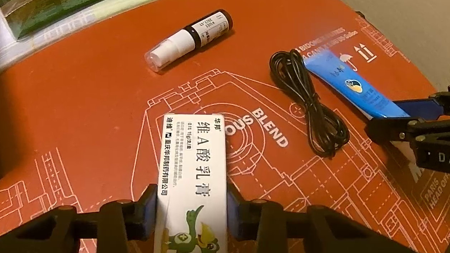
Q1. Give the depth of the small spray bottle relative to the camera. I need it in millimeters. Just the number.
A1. 230

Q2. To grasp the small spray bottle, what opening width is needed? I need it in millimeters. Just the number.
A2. 21

